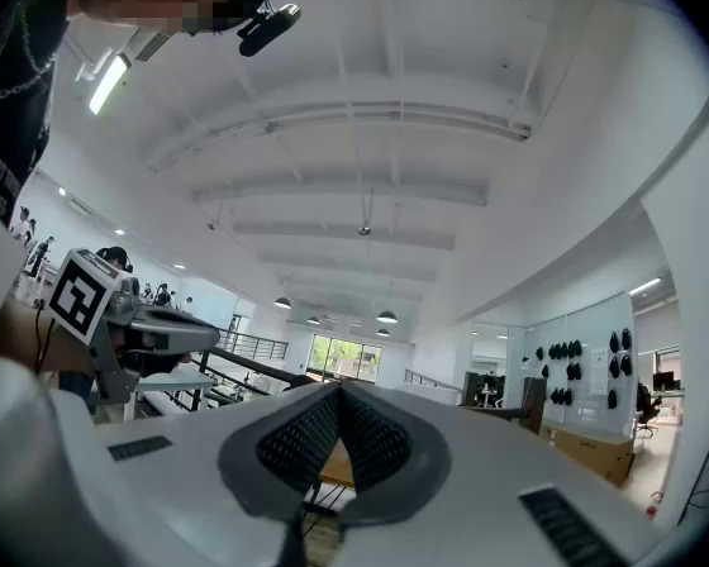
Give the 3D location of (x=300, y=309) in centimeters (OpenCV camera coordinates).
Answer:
(-178.0, 86.5, 615.2)

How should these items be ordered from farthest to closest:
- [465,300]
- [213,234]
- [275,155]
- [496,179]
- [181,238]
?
1. [213,234]
2. [181,238]
3. [465,300]
4. [275,155]
5. [496,179]

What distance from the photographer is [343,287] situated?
19.452ft

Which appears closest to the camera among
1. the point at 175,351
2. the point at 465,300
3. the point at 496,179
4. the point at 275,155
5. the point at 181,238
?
the point at 175,351

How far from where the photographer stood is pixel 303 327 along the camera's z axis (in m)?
6.01

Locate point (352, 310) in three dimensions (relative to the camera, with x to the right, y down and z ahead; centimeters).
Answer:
(-5.9, 89.2, 619.5)

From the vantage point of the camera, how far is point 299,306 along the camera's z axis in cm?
617.7

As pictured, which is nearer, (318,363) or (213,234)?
(213,234)

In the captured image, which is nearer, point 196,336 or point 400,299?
point 196,336

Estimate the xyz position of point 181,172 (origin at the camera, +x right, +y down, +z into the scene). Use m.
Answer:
(-3.266, -2.145, 2.550)

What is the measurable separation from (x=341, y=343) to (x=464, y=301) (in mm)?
4108

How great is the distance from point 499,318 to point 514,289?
248.1 cm

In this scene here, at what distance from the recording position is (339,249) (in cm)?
474.7

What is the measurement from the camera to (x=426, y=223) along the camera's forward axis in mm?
3329

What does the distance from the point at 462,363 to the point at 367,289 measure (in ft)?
11.25

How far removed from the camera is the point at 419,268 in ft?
16.27

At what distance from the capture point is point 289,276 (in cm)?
605.2

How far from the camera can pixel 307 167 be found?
8.276 ft

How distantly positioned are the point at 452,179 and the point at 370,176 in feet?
3.75

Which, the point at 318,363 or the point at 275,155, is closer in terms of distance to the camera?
the point at 275,155

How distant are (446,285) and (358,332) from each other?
310.6 cm

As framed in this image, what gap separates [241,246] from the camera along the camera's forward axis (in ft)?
16.59

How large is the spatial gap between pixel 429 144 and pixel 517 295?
1958 millimetres
